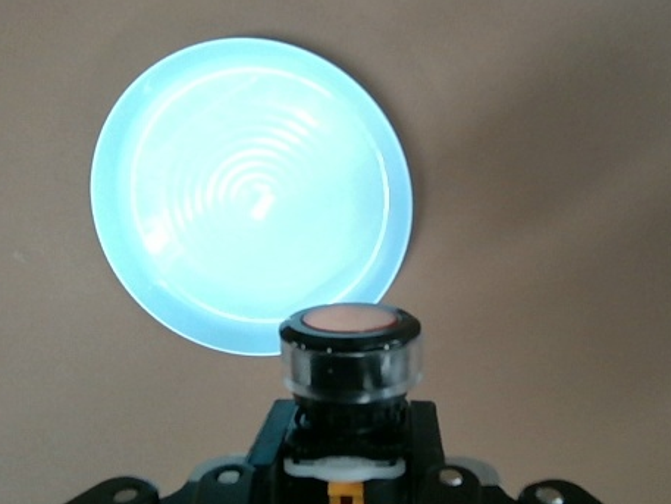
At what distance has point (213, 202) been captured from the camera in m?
0.345

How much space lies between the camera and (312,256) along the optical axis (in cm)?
35.0

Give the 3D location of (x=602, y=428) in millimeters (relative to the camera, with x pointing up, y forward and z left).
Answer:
(-119, 371, -180)

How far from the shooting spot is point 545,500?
0.346ft

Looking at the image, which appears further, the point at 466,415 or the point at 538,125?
the point at 466,415

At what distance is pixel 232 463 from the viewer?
0.411 ft

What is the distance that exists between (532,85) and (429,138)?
66mm

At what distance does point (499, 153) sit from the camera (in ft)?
1.074

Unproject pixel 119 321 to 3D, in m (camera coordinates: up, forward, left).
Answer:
(-0.044, 0.380, 0.138)

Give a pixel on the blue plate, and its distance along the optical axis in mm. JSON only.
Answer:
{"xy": [251, 194], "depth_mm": 343}

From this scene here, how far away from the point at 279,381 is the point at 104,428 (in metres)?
0.126

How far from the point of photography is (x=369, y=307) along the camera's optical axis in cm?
15.7

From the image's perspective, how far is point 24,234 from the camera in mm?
369

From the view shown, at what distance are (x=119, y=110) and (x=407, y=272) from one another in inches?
7.46

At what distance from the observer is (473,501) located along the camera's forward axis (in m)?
0.109

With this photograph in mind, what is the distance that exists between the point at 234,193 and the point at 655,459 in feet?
1.090

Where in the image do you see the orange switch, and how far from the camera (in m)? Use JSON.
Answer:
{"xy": [350, 357], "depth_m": 0.129}

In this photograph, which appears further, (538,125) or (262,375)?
(262,375)

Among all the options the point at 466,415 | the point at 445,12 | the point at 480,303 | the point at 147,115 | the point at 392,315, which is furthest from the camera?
the point at 466,415
